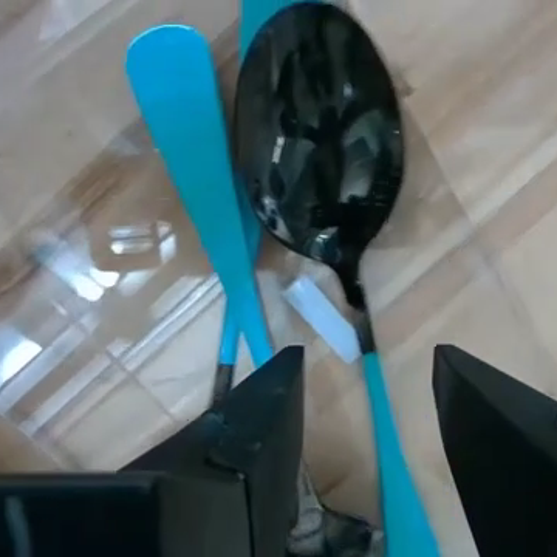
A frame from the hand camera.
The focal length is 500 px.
Query: For which would a laser rangefinder at the camera measure a longer light flight time: the utensil at column 319, row 141 or the light-blue handle at column 409, row 533?
Result: the light-blue handle
Query: If a depth cutoff kept only the closer of the utensil at column 319, row 141 and the light-blue handle at column 409, row 533, would the utensil at column 319, row 141 be kept?
Result: yes
Query: Seen from the camera, does reaching the utensil at column 319, row 141 from its right put the hand between the light-blue handle at column 409, row 533 and the utensil at column 319, row 141?
Result: yes
Query: If this photo were printed on thin paper and viewed through the back against a light, would the utensil at column 319, row 141 appear to the right or left of the light-blue handle at column 409, row 533?
Result: right
